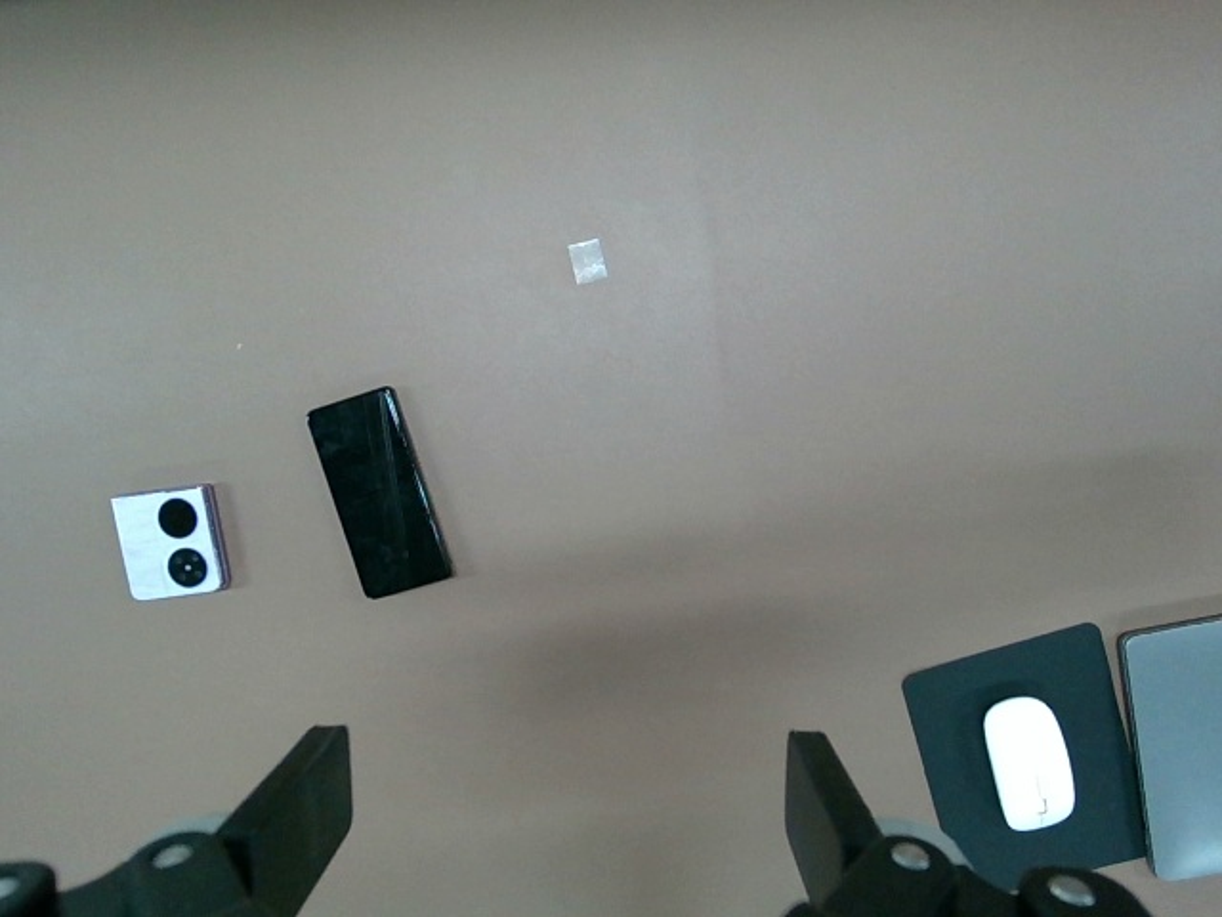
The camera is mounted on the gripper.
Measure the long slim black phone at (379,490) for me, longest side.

15.6 centimetres

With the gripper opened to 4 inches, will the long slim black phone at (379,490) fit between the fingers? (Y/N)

Y

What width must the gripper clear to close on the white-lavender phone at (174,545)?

8.0 centimetres

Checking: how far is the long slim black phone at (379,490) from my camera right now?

57.5 centimetres

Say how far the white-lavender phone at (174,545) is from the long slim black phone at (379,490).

16.7 centimetres

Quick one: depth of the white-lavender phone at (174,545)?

57.5 centimetres

